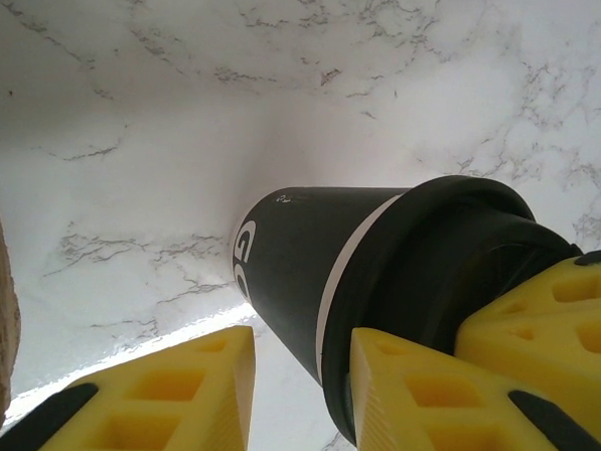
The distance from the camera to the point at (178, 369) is 3in.
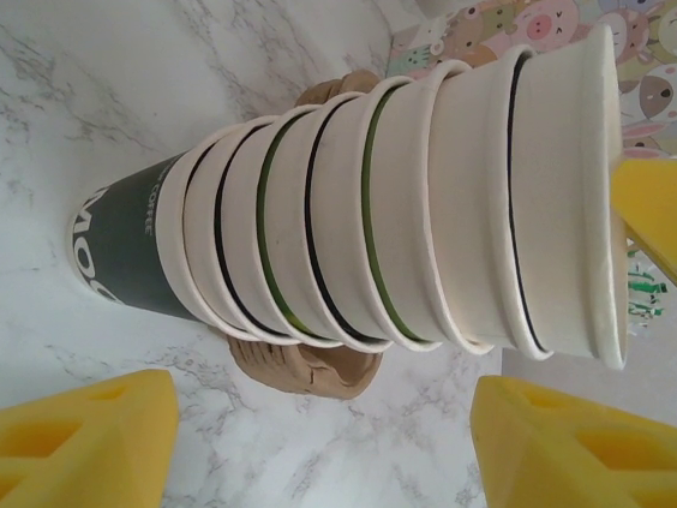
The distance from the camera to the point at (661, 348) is 30in.
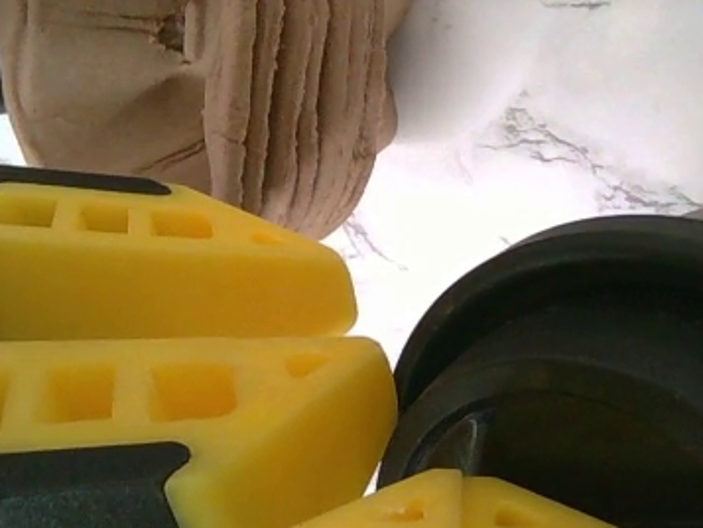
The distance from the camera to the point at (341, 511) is 3in.
